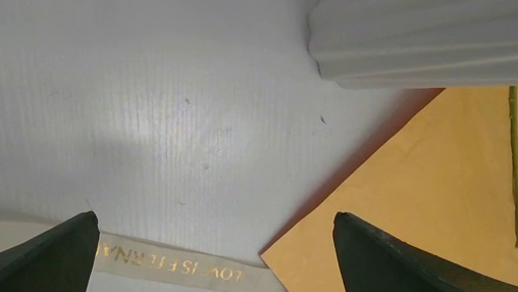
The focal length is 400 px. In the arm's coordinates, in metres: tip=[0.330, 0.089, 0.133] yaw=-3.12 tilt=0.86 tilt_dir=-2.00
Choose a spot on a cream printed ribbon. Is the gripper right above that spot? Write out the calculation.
Cream printed ribbon: pixel (126, 256)
Going straight down, the gripper lands at: (134, 181)
Gap right in the picture ≈ -0.006 m
Gap up in the picture ≈ -0.049 m
Picture right, in the arm's axes = (cos(yaw), sin(yaw)) = (cos(-3.12), sin(-3.12)) = (-1.000, -0.022)
Picture up, in the arm's axes = (-sin(yaw), cos(yaw)) = (0.022, -1.000)
Move = gap right × picture right + gap up × picture up = -0.006 × (-1.000, -0.022) + (-0.049) × (0.022, -1.000) = (0.005, 0.049) m
New position = tip + move = (0.330, 0.089) + (0.005, 0.049) = (0.335, 0.138) m
Length of the move = √(0.005² + 0.049²) = 0.049 m
Lined up (within 0.02 m)? 0.049 ≥ 0.02, so no
